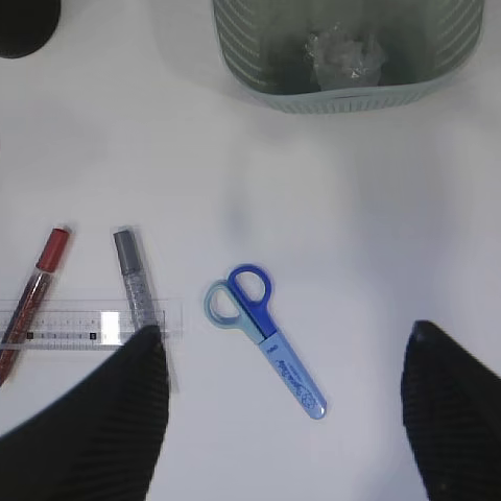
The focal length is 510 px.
The forward offset of the scissors at (254, 320) from the gripper's fingertips along the gripper's pointing direction is 217 mm.
The pen holder at (9, 28) lies at roughly 373 mm from the camera.
The side-to-side move that centers the gripper on the pen holder at (9, 28) is 190 mm to the left.
The left/right gap between the gripper fingers and the scissors at (254, 320) measures 17 mm to the left.
Seen from the wrist camera, the pen holder at (9, 28) sits off the gripper axis vertically, at 52 mm up.
